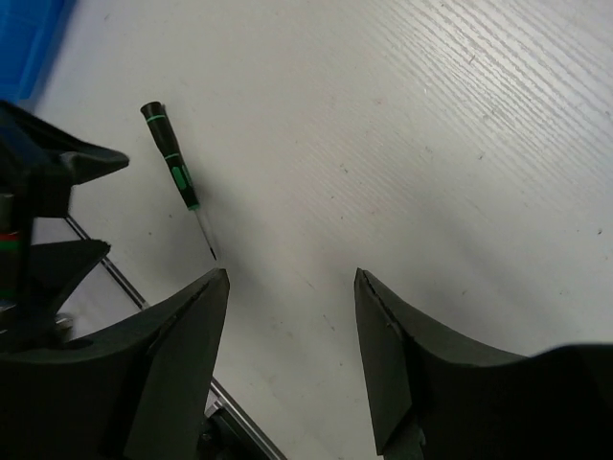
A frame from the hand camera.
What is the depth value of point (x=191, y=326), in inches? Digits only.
4.0
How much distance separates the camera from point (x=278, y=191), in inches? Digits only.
12.0
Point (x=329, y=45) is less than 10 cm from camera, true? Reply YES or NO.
NO
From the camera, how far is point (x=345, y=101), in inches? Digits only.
10.5
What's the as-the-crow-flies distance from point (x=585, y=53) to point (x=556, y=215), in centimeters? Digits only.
9.2
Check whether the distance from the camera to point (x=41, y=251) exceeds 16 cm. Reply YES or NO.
YES
